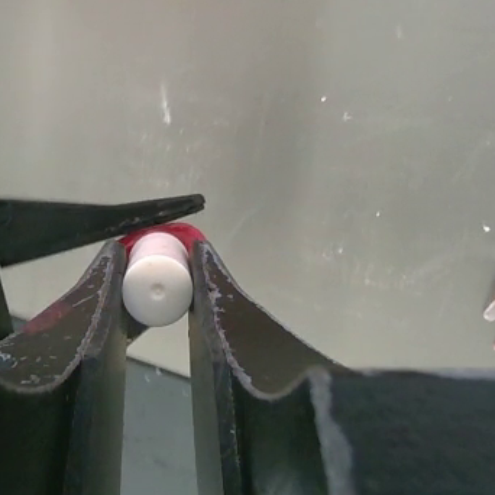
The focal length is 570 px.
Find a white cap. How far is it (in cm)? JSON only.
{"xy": [158, 282], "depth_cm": 12.4}
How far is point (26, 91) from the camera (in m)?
0.43
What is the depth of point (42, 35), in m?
0.42
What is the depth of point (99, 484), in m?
0.07
